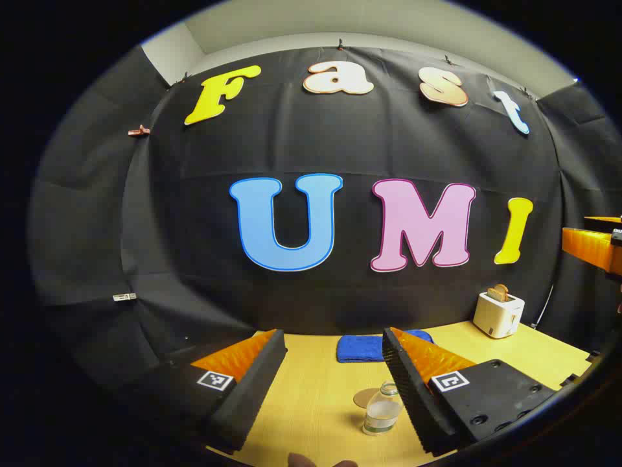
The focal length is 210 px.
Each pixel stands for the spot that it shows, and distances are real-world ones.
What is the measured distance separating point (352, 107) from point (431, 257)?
60.6cm

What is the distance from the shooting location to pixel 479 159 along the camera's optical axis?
520mm

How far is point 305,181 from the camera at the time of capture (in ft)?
1.917

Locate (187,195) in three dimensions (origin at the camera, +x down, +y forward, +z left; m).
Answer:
(-0.146, 0.620, 0.428)

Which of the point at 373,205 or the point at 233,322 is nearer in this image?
the point at 373,205

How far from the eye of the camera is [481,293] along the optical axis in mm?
614

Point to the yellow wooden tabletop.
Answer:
[316,402]

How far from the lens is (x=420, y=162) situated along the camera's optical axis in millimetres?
548

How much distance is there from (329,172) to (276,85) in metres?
0.445

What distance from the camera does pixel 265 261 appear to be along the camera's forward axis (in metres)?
0.618

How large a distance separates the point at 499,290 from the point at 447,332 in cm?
29.1

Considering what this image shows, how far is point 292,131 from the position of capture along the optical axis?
1.885ft

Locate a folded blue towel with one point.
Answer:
(368, 348)

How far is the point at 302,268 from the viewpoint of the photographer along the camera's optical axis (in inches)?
24.14

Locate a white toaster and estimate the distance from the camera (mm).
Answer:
(497, 314), 470 mm

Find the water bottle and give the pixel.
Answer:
(383, 408)

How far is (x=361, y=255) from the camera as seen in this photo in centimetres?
60.2

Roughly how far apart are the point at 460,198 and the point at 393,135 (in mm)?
316

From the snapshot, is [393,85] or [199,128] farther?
[199,128]

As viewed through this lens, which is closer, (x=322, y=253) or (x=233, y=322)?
(x=322, y=253)

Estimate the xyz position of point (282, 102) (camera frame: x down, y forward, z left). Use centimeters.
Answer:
(-49.2, 56.9, 11.5)
